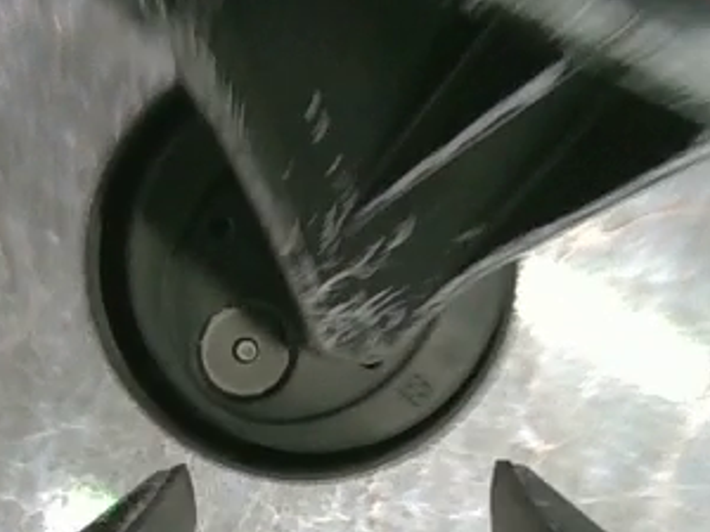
Input: How far would I have to move to get from the surface at [528, 495] to the surface at [621, 502] in a straight line, in meters? Digits only.
Output: 0.194
Input: How far would I have to move to get from the surface at [273, 114] to the surface at [162, 367] in a straight line, in meters? Digits only.
Output: 0.078
Input: How far would I have to move to get from the surface at [502, 79] to the surface at [100, 15] in a straight line, in meters? Digits only.
Output: 0.187
Input: Checking: how far is the surface at [621, 502] from my camera right now, in meters? Digits only.
Output: 0.299
Input: Can you see whether the surface at [100, 15] or the surface at [358, 303] is farther from the camera?
Output: surface at [100, 15]
Input: How far back from the lens is the surface at [273, 114], in meters? Digits only.
Output: 0.111
